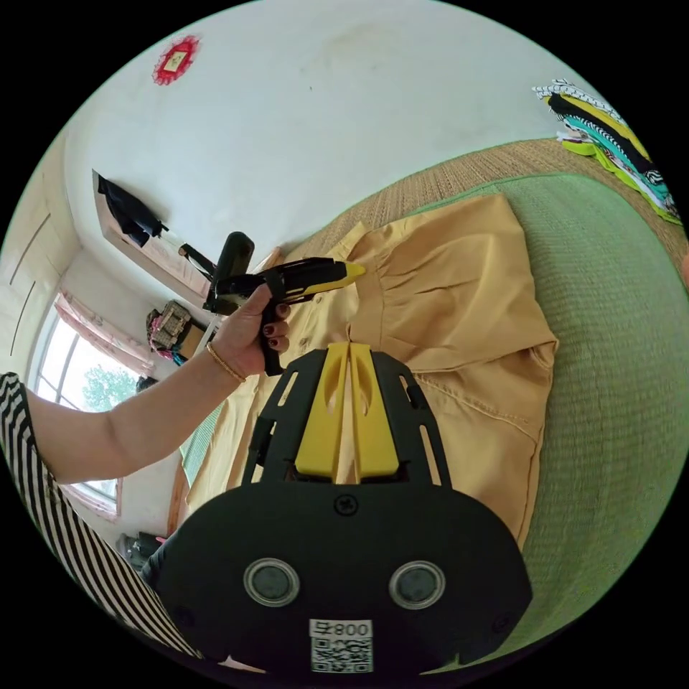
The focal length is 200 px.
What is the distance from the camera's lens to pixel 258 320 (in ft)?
0.650

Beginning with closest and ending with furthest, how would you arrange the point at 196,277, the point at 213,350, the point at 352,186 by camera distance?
the point at 213,350, the point at 352,186, the point at 196,277

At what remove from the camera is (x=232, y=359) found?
20.0 cm

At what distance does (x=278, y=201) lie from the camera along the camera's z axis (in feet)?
2.197

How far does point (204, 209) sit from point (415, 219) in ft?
3.478

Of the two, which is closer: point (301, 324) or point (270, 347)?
point (270, 347)

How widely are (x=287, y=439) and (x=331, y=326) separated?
242mm

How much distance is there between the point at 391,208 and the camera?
43.1 cm

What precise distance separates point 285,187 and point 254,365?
2.516ft

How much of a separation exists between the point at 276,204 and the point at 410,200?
1.932 ft

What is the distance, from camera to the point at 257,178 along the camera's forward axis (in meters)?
0.577

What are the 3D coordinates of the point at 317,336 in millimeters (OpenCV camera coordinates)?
(-46, -20, 310)

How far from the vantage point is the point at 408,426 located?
2.82 inches

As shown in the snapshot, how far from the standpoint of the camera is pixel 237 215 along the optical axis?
0.753 metres

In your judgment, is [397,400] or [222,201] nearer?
[397,400]

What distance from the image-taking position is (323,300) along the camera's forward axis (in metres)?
0.366

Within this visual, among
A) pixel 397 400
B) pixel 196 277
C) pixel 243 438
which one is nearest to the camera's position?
pixel 397 400

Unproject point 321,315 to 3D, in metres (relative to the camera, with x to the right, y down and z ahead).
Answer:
(-0.043, -0.058, 0.335)

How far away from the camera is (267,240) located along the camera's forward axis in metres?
0.872

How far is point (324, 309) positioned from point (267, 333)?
0.487ft

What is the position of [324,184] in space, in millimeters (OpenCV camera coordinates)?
(-83, -593, 581)

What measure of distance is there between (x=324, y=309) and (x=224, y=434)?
33.9 centimetres
